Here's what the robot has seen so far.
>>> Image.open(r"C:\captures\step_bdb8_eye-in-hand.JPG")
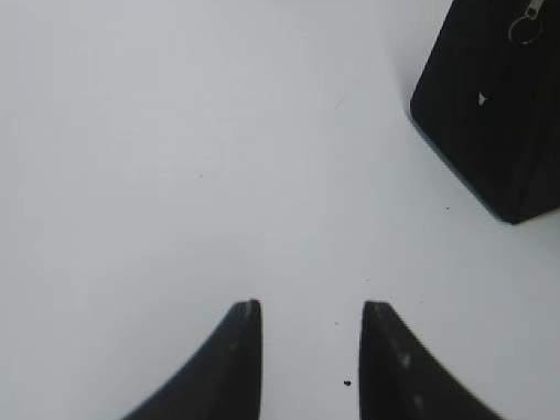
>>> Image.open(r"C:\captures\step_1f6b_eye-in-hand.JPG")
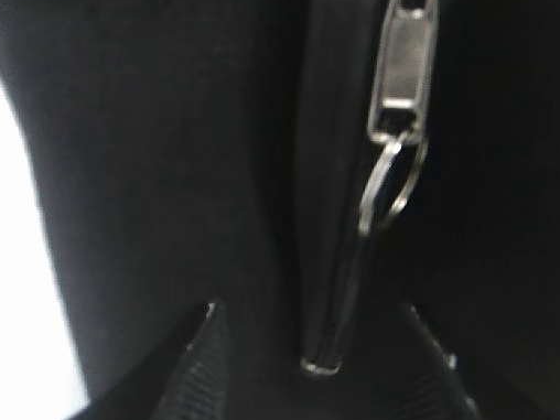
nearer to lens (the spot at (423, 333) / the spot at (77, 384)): The spot at (423, 333)
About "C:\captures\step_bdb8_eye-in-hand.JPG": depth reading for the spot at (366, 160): 18 inches
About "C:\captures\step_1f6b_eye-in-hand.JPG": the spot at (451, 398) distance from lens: 3 inches
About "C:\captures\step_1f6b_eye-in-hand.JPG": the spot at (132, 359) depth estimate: 6 inches
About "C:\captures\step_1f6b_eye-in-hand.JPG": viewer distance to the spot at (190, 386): 4 inches
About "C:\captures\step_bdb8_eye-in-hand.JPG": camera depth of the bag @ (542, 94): 14 inches
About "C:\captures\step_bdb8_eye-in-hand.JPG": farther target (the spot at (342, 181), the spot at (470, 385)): The spot at (342, 181)
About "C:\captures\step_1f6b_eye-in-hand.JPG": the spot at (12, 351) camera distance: 6 inches
